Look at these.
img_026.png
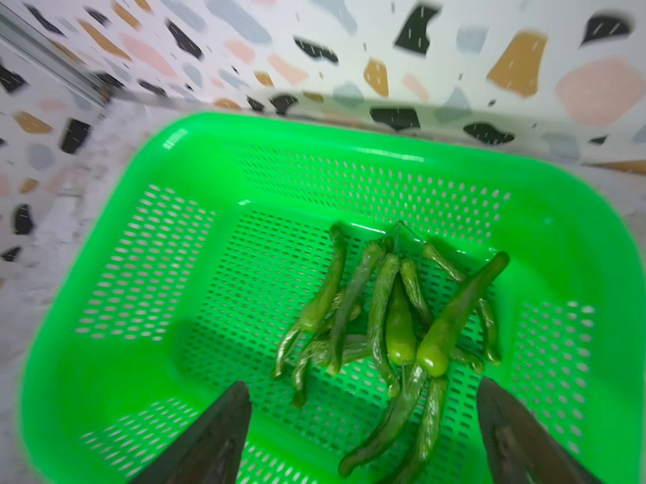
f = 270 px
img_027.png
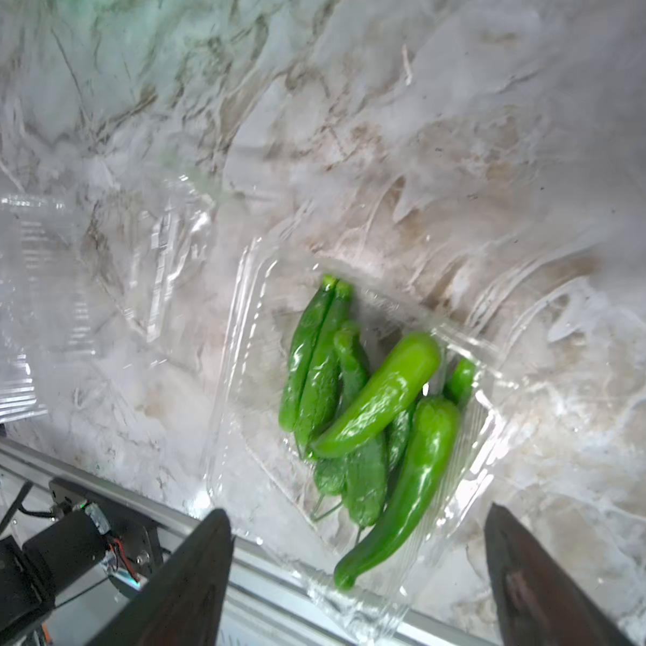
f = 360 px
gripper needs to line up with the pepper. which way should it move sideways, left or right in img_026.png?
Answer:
Right
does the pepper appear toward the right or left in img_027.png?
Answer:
Right
